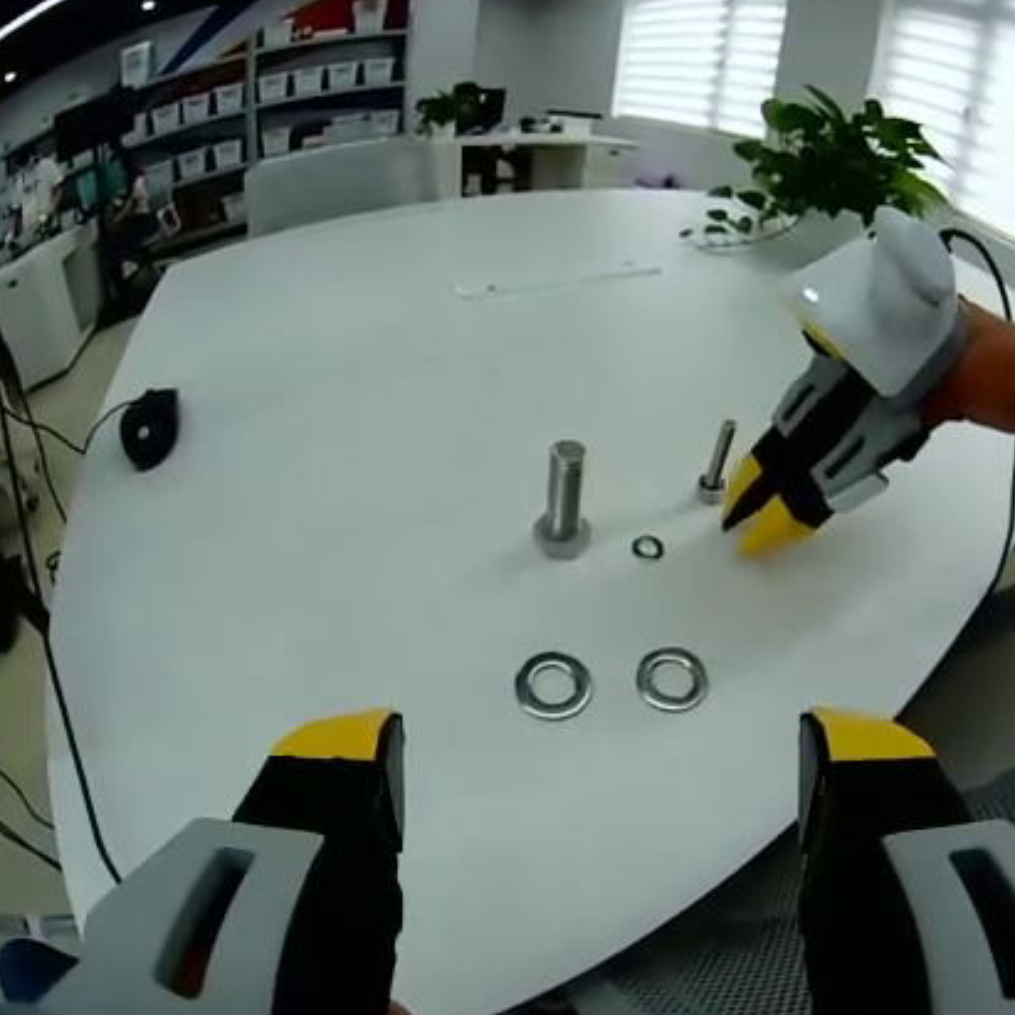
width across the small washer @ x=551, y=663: 0.04 metres.
